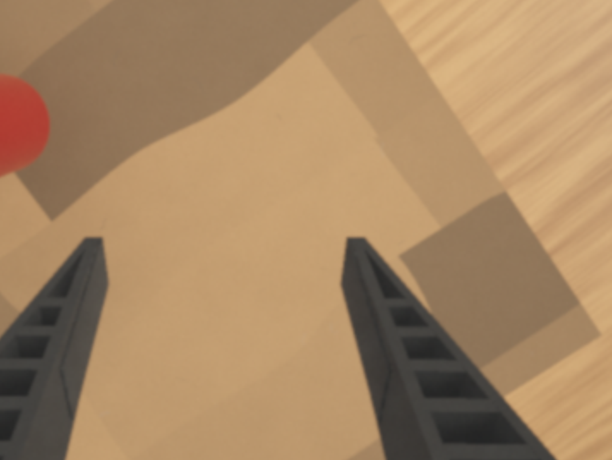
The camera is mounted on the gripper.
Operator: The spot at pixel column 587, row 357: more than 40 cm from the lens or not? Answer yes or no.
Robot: No
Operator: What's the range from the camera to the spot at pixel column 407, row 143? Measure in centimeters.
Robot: 21.8 cm
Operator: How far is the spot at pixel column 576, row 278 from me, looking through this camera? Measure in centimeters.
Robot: 24.2 cm
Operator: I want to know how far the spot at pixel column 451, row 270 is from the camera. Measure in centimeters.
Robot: 23.3 cm
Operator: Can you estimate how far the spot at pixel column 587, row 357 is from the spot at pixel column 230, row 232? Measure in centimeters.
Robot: 15.0 cm
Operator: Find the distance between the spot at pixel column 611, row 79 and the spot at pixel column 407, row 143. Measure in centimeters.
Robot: 7.8 cm
